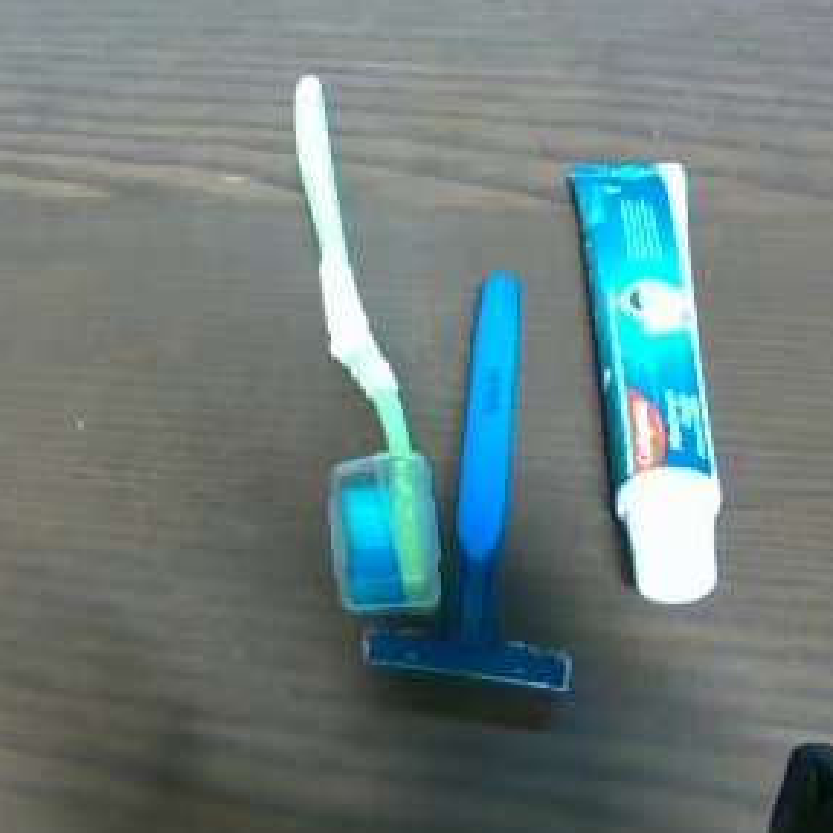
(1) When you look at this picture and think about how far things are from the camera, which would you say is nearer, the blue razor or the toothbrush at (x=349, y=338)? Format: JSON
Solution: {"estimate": "blue razor"}
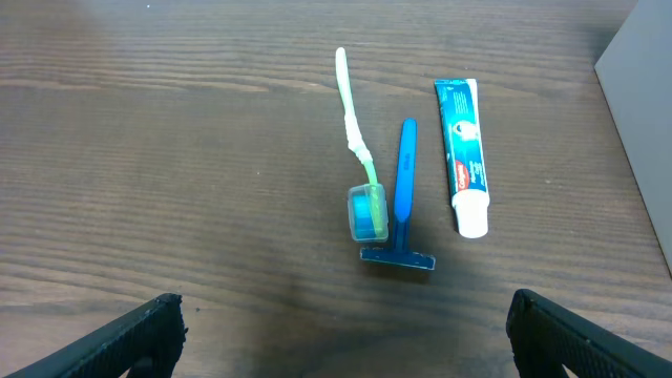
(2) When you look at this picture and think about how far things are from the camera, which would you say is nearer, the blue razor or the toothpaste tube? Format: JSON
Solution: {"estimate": "blue razor"}
